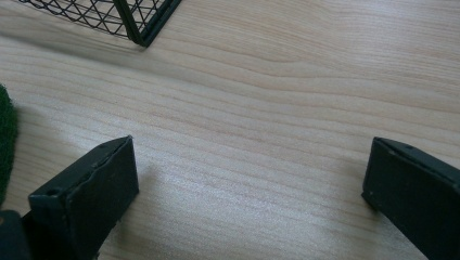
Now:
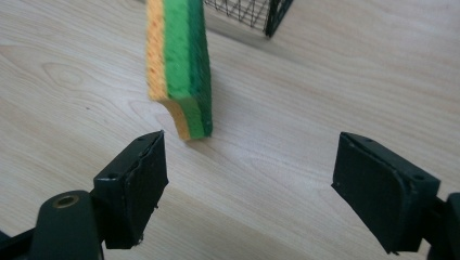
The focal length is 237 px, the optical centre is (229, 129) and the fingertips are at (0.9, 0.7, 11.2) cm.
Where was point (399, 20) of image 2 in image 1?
[349, 3]
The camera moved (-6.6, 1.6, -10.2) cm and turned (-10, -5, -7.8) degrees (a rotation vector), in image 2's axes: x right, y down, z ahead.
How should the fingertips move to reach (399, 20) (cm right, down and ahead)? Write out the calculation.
In image 1: (349, 3)
Lens distortion: small
Without the rotation = (349, 3) rotated by (10, 5, 7.8) degrees = (415, -42)
Shift in y = -42 - 20 = -62 px
Pixels from centre = -42 - 129 = -171 px
Depth = (focal length · move down - pixels from centre · move ahead) / shift = (237 · 1.6 - (-171) · (-10.2)) / (-62) = (379.2 - 1744.2) / (-62) = -1365 / (-62) = 22.0 cm
Right of the camera ≈ 16.0 cm
Down from the camera ≈ -10.3 cm
Offset = (right, down, depth) - fingertips = (16.0, -10.3, 22.0) - (0.9, 0.7, 11.2) = (15.1, -11.0, 10.8) cm
Between the fingers? no
